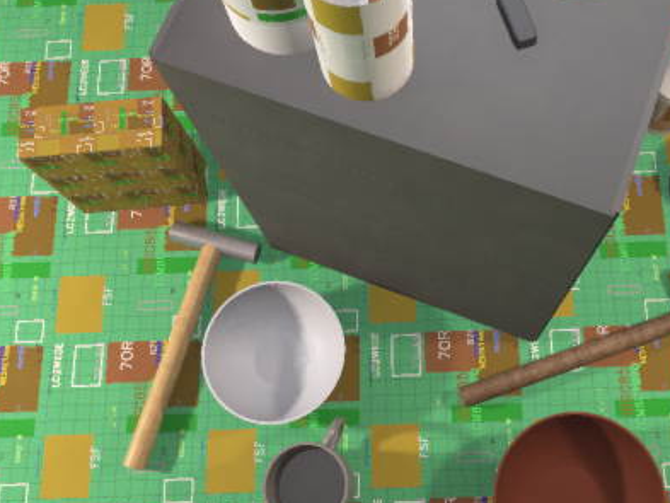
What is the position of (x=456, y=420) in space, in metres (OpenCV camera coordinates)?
(0.141, 0.196, 1.044)

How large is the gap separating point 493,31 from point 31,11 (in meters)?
0.835

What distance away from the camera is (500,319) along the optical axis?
3.302 feet

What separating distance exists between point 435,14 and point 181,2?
7.21 inches

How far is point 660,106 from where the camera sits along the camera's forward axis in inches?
40.80

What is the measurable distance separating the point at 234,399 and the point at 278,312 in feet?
0.374

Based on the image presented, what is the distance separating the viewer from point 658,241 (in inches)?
42.25

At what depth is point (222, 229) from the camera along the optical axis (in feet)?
3.727

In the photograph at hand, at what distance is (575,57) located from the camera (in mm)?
609

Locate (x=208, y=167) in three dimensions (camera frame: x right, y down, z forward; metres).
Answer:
(-0.160, -0.107, 1.160)

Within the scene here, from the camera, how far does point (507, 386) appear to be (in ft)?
3.360

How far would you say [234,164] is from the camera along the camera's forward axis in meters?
0.823

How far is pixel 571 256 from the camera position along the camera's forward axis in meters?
0.690
